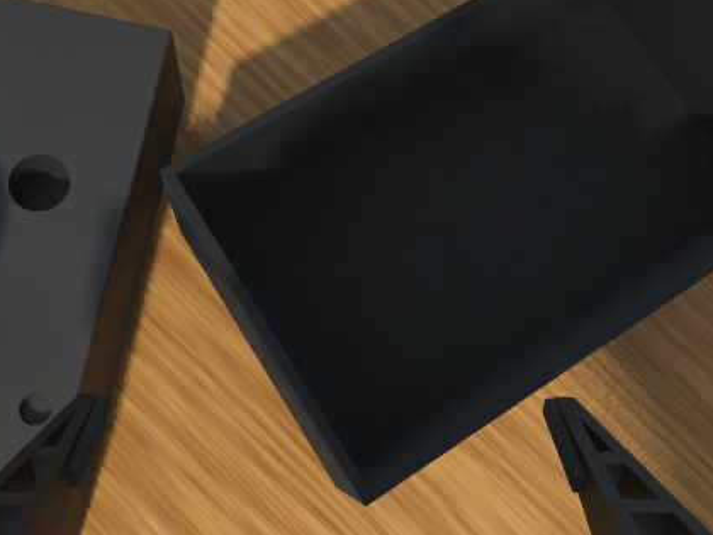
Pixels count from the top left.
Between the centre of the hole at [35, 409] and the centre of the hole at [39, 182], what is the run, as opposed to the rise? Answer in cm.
6 cm.
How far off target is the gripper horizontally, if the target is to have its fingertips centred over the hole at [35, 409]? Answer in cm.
7 cm.
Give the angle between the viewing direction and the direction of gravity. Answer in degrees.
15 degrees.
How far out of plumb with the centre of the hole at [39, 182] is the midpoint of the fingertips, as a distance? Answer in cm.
10 cm.
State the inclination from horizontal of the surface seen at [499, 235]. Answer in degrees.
0 degrees.
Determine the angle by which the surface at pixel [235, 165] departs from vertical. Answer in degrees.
0 degrees.
